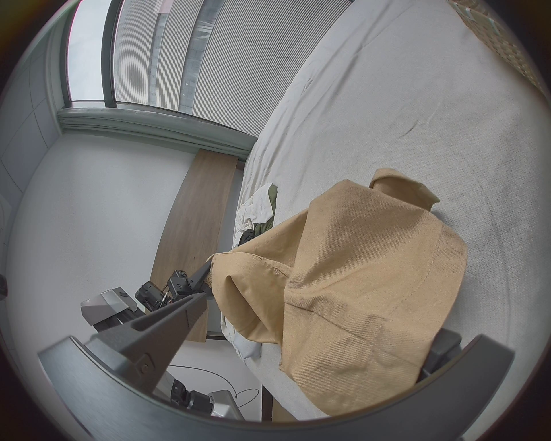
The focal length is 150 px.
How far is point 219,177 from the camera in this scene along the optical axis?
3.931 ft

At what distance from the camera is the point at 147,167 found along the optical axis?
101.1 cm

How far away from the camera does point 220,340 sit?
0.71 meters

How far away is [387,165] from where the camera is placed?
0.16m

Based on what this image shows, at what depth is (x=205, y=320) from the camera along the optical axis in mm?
723

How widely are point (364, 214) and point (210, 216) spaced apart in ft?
3.52

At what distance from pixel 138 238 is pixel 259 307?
1.11 metres

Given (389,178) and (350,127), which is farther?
(350,127)

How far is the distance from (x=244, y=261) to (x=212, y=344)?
2.980ft

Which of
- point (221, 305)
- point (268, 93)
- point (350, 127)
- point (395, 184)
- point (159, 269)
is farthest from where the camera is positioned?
point (268, 93)

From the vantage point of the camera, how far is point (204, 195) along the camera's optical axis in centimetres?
108.3

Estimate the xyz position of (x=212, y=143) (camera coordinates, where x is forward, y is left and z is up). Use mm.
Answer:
(1188, 560, 690)

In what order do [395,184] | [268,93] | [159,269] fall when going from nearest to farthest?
[395,184] → [159,269] → [268,93]

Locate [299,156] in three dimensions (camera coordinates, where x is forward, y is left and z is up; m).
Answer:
(0.398, -0.068, 0.182)

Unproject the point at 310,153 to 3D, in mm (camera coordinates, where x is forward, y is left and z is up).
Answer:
(344, -87, 166)

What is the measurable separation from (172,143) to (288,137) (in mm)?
1284

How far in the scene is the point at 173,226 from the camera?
89.8 cm

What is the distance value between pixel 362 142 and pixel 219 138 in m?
1.28

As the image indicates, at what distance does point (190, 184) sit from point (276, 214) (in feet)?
3.13

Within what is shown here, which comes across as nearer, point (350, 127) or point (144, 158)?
point (350, 127)

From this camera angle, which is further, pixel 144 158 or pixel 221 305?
pixel 144 158

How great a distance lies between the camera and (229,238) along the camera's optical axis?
1.05 metres

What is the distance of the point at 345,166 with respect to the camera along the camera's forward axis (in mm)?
231
